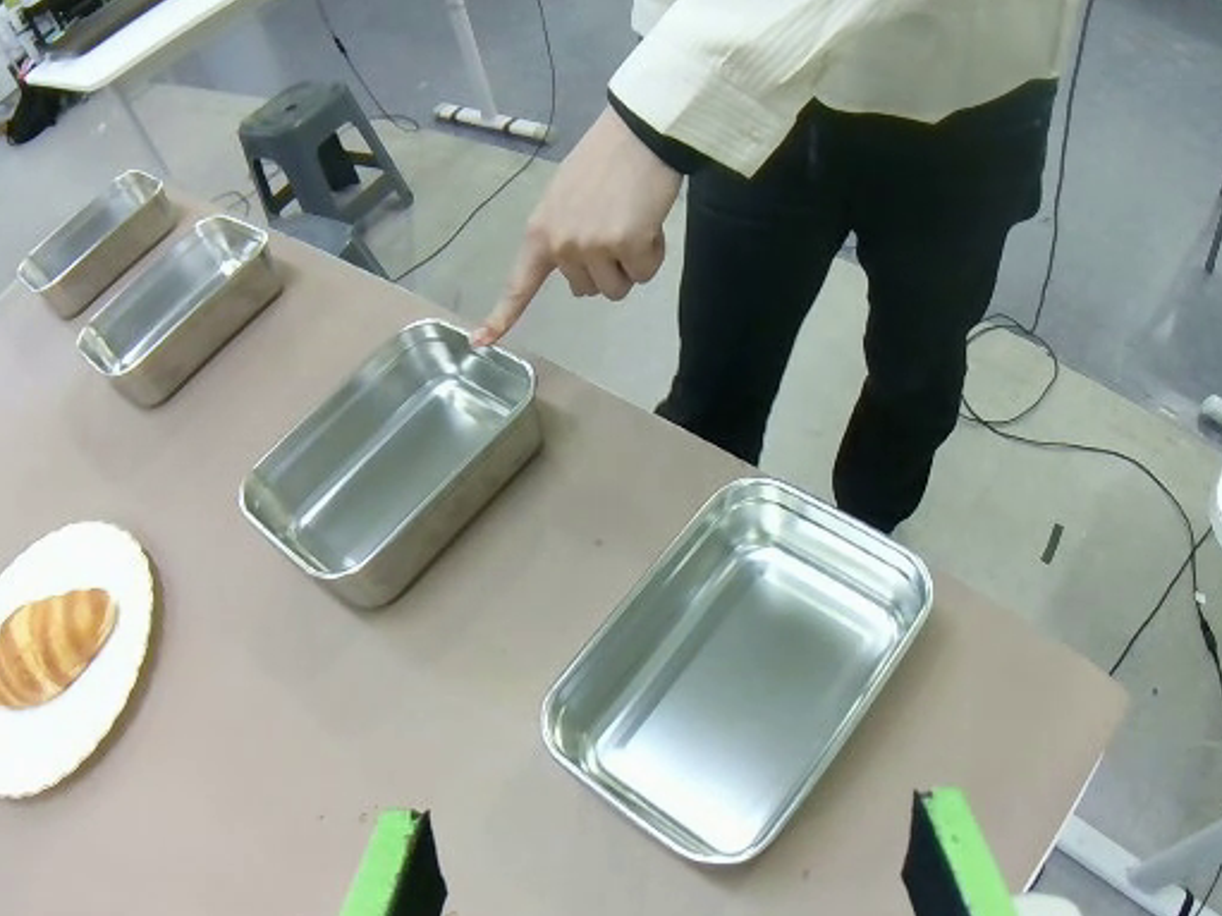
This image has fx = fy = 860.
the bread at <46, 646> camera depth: 0.50 m
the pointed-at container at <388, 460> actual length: 0.19 m
